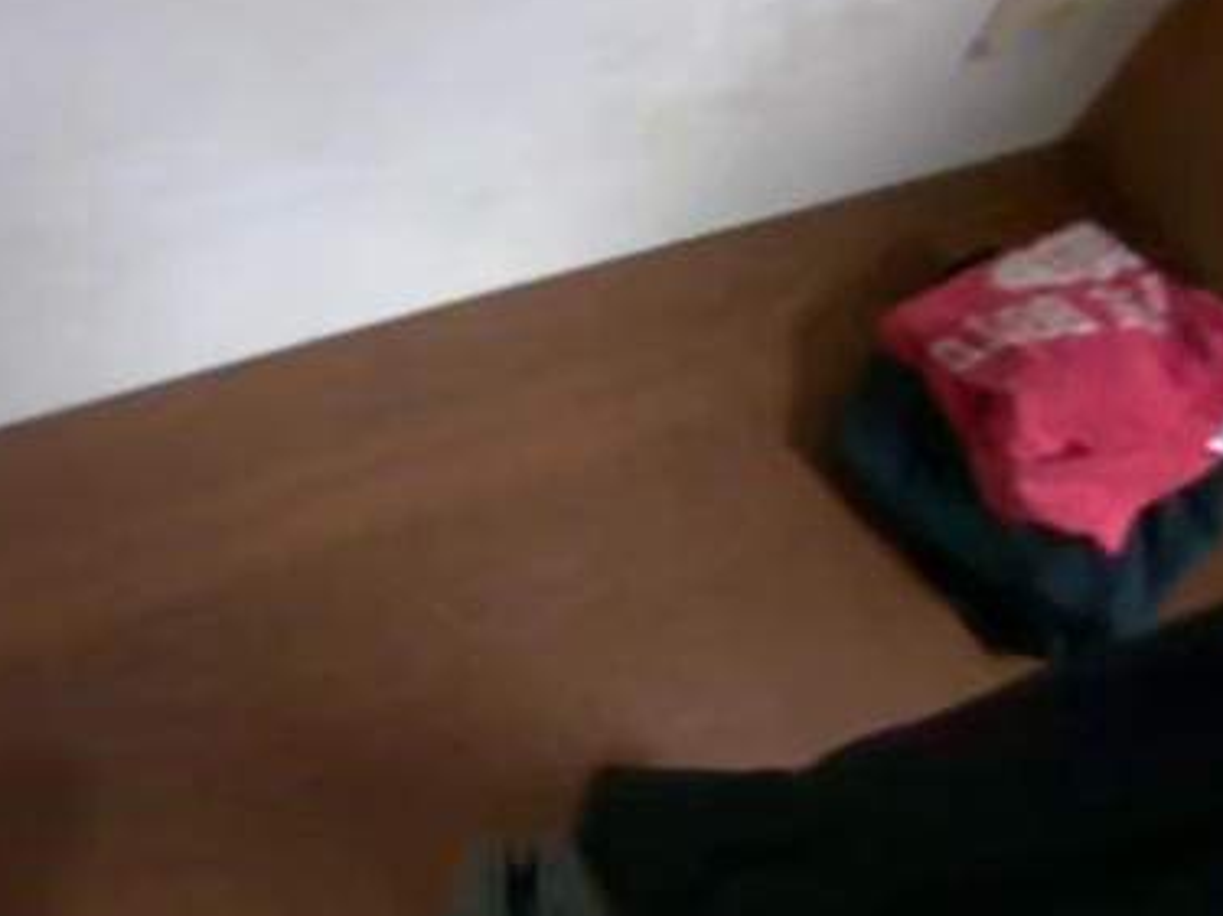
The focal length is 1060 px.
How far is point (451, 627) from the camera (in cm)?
63.1
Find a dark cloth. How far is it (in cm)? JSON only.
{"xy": [1048, 594], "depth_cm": 64.7}
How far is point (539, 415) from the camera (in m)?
0.720
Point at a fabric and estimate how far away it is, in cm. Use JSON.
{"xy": [1087, 360], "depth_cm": 65.2}
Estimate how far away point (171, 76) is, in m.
0.498
